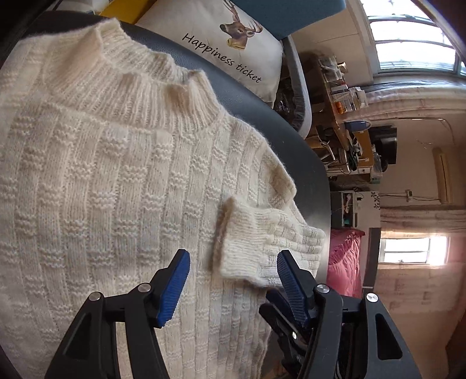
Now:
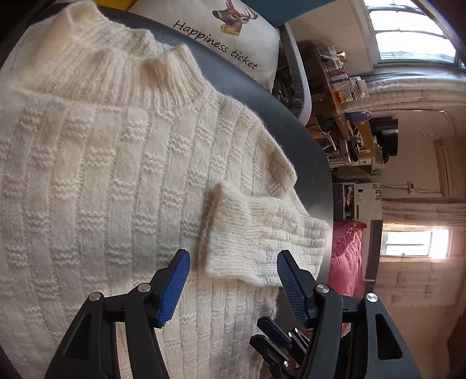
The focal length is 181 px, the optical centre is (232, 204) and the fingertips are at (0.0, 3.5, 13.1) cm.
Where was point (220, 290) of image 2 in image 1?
[229, 289]
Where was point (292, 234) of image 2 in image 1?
[291, 241]
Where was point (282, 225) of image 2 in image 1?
[282, 233]
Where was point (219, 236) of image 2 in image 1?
[230, 242]
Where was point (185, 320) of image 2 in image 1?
[199, 314]
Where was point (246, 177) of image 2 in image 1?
[252, 191]
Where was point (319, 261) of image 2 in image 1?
[316, 266]
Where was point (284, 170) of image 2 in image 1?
[285, 185]
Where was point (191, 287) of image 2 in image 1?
[206, 285]
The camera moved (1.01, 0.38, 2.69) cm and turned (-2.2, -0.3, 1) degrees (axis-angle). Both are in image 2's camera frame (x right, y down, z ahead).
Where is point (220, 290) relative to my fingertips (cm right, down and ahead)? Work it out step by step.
Same point in image 1: (229, 289)
Lens distortion: too large to triangulate
Estimated depth ≈ 15.2 cm
Right of the camera ≈ -1.1 cm
Down from the camera ≈ 7.9 cm
From the fingertips = (right, down, depth) - fingertips = (-1.1, 7.9, 15.2) - (0.0, 3.5, 13.1) = (-1.1, 4.4, 2.1) cm
Would closing now pinch that exact spot? no
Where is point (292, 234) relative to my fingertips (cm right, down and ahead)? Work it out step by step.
Same point in image 1: (291, 241)
Lens distortion: small
Corrected for the turn = (291, 241) rotated by (2.2, 0.3, -1) degrees = (292, 233)
Disparity in y = 233 - 234 = -1 px, too small to triangulate
Estimated depth ≈ 23.0 cm
Right of the camera ≈ 8.0 cm
Down from the camera ≈ 4.0 cm
From the fingertips = (right, down, depth) - fingertips = (8.0, 4.0, 23.0) - (0.0, 3.5, 13.1) = (8.0, 0.5, 9.9) cm
Would closing now pinch that exact spot? no
